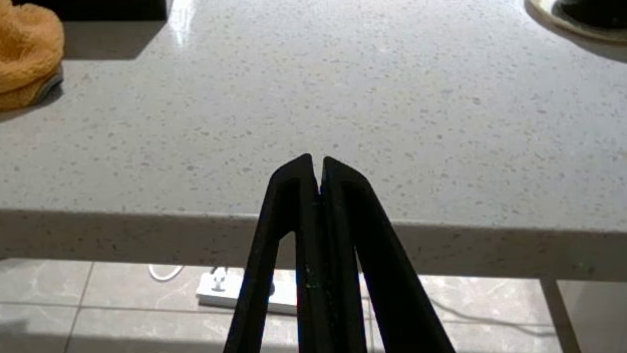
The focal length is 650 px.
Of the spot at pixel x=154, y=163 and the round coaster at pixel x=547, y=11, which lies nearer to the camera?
spot at pixel x=154, y=163
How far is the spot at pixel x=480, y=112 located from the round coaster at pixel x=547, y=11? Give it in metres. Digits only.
0.17
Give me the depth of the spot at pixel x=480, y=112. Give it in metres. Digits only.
0.45
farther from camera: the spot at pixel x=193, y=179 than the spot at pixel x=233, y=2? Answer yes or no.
No
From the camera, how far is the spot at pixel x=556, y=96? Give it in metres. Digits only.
0.47
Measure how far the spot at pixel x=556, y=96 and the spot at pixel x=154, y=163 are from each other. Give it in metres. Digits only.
0.28
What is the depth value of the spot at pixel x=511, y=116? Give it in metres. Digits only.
0.44
